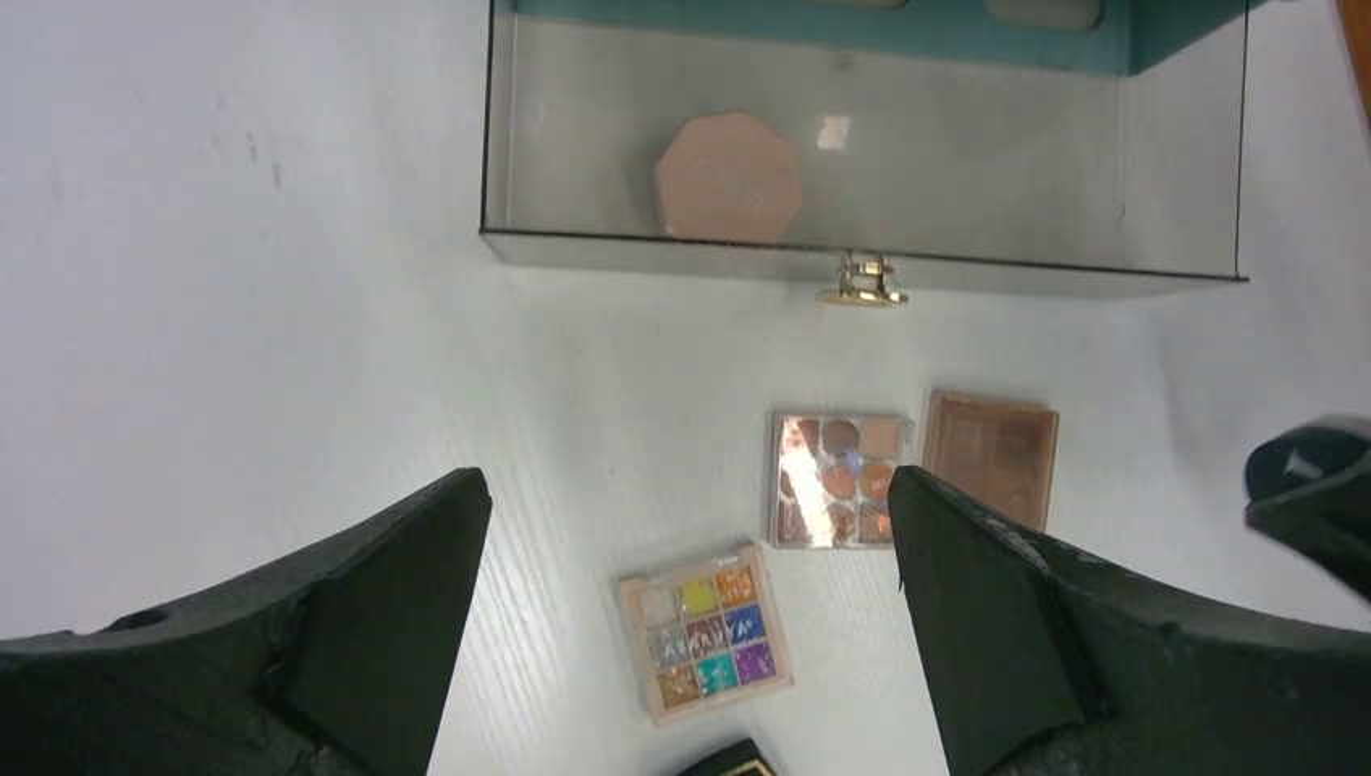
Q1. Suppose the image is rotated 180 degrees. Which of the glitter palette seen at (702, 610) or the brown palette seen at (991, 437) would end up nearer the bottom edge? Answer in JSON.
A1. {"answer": "the brown palette"}

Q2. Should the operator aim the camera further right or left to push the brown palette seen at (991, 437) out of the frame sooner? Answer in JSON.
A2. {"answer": "left"}

